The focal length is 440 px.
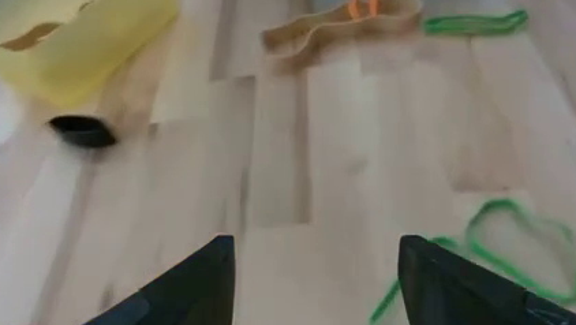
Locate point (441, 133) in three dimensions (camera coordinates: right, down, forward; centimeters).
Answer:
(10.6, -2.0, 30.7)

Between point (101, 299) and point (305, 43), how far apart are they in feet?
0.88

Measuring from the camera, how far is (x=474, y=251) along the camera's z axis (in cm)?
24.7

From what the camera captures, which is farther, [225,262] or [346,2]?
[346,2]

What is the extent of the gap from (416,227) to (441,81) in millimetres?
133

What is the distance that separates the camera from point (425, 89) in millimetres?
338

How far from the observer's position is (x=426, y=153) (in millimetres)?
298

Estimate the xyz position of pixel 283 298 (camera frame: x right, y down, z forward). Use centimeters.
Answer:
(-0.3, 7.7, 24.8)

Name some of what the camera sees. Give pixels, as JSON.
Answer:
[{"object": "green band", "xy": [493, 254]}]

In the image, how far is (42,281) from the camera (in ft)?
0.92

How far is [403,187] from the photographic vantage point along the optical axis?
0.928ft

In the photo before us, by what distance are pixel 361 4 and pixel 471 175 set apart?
203 mm

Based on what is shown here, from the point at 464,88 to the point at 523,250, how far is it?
0.447 feet

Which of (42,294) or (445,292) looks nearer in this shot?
(445,292)

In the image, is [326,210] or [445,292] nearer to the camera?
[445,292]

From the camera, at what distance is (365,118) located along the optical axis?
12.94 inches

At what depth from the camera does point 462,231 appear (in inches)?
10.10

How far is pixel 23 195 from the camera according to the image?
0.34 m
